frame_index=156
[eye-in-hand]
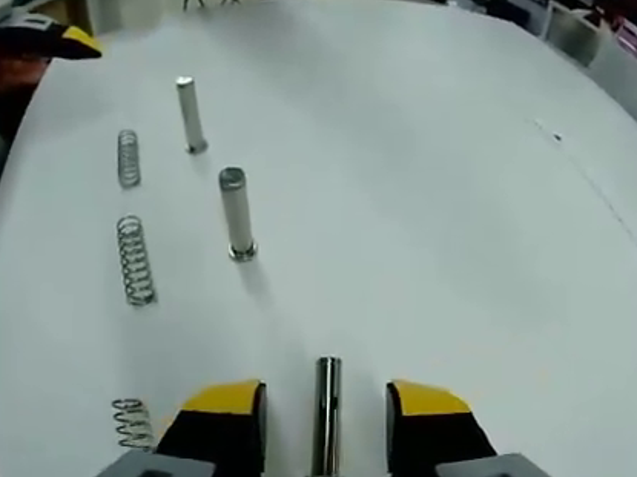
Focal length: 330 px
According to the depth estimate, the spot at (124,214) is 0.18m from the camera.
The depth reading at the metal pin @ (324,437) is 0.12m.
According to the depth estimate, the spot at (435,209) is 0.21m from the camera.
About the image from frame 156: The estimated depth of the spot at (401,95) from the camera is 0.30m.
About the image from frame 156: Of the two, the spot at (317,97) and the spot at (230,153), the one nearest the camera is the spot at (230,153).
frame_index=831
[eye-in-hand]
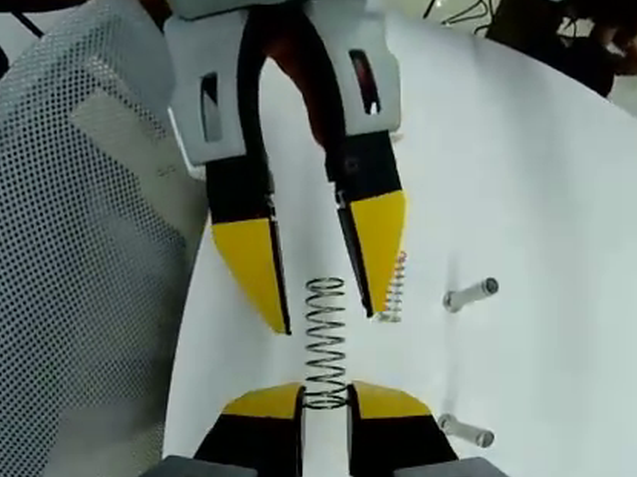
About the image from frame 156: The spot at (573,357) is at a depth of 0.15m.
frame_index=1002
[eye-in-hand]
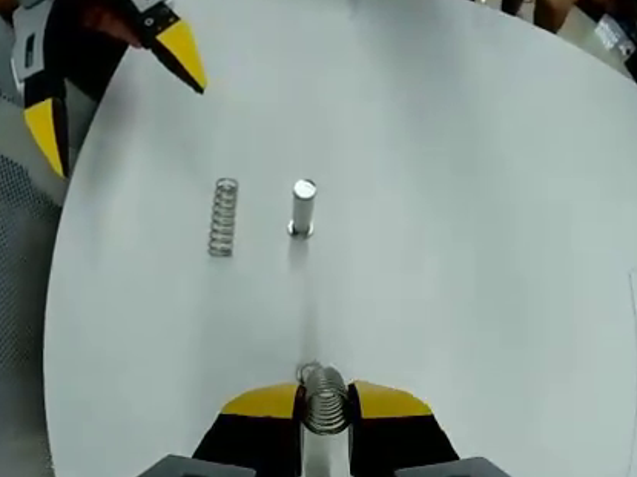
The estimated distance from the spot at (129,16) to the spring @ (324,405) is 0.24m.
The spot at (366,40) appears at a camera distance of 0.30m.
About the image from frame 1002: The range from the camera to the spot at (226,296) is 0.20m.
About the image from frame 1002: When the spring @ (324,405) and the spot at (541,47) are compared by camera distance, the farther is the spot at (541,47).
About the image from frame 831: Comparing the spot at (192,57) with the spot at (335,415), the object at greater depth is the spot at (335,415).
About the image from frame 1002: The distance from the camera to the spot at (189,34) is 0.15m.
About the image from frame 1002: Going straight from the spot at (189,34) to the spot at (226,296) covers 0.16m.
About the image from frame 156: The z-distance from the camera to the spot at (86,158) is 0.21m.
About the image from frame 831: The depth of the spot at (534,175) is 0.29m.
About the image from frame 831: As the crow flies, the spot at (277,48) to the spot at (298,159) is 0.14m.
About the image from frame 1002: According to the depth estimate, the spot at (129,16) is 0.14m from the camera.
